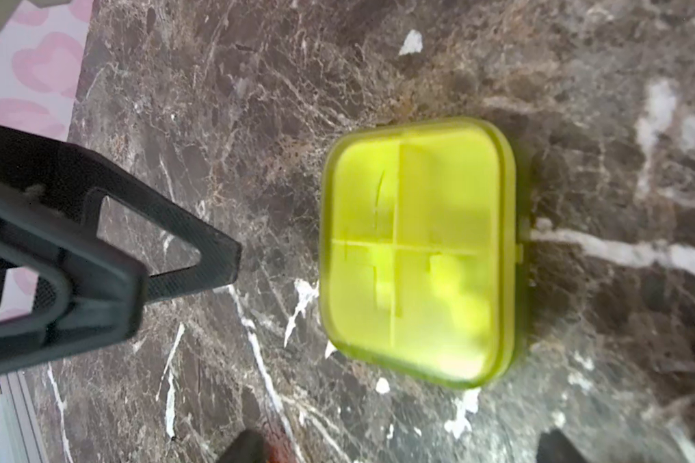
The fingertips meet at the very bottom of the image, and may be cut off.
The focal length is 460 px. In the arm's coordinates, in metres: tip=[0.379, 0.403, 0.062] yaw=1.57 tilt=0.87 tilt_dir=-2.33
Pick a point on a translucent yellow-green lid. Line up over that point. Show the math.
Translucent yellow-green lid: at (421, 247)
Going straight down, the gripper lands at: (512, 393)
Gap right in the image ≈ -0.018 m
Gap up in the image ≈ 0.039 m
Image right, in the arm's axes = (cos(yaw), sin(yaw)) = (cos(1.57), sin(1.57)) = (0.001, 1.000)
Image up, in the arm's axes = (-sin(yaw), cos(yaw)) = (-1.000, 0.001)
Move = gap right × image right + gap up × image up = -0.018 × (0.001, 1.000) + 0.039 × (-1.000, 0.001) = (-0.039, -0.018) m
Target = tip + move = (0.379, 0.403) + (-0.039, -0.018) = (0.340, 0.385) m
Length of the move = √((-0.039)² + (-0.018)²) = 0.043 m
Lined up already (within 0.02 m)? 0.043 ≥ 0.02, so no
